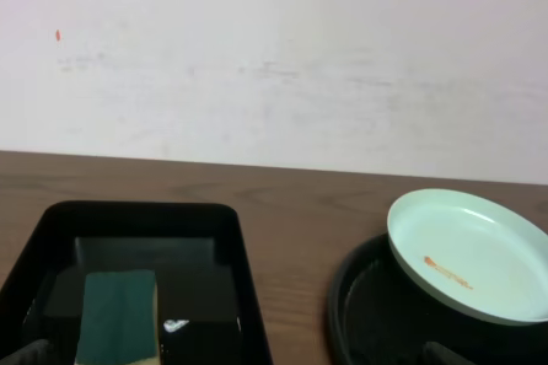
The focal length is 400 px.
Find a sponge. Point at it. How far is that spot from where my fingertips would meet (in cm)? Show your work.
Where the fingertips would meet: at (232, 363), depth ≈ 9.5 cm
Sponge: at (117, 355), depth ≈ 26.7 cm
Forward = object depth - fingertip depth = 26.7 - 9.5 = 17.2 cm
Right of the fingertips ≈ -7.9 cm
Down from the fingertips ≈ 5.6 cm
Total distance = √(forward² + right² + down²) = √(17.2² + (-7.9)² + 5.6²) = 19.7 cm
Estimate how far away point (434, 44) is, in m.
0.53
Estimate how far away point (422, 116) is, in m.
0.58
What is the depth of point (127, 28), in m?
0.51
